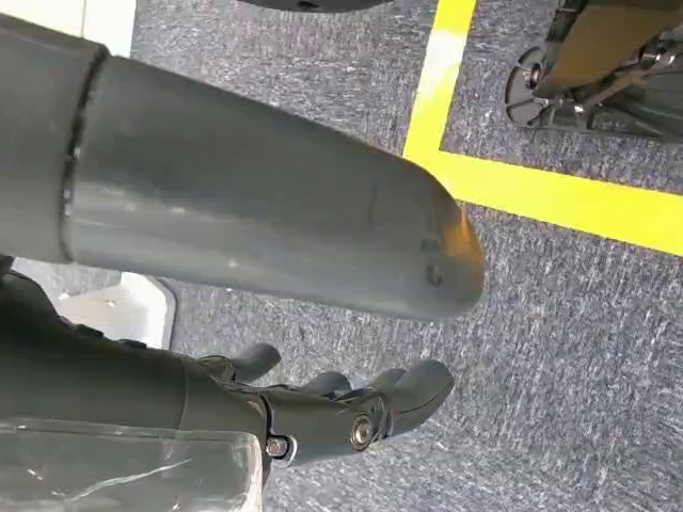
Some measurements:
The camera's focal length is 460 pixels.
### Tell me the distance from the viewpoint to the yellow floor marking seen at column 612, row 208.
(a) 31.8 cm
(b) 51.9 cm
b

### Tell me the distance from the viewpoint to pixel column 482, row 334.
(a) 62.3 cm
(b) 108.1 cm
a

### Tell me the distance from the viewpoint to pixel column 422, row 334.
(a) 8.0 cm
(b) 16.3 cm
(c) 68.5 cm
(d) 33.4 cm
c

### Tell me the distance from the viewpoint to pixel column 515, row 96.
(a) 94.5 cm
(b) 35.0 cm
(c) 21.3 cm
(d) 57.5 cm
d

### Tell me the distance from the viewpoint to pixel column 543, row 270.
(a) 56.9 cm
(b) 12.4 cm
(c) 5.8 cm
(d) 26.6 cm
a

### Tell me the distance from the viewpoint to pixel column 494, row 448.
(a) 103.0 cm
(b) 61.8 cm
b

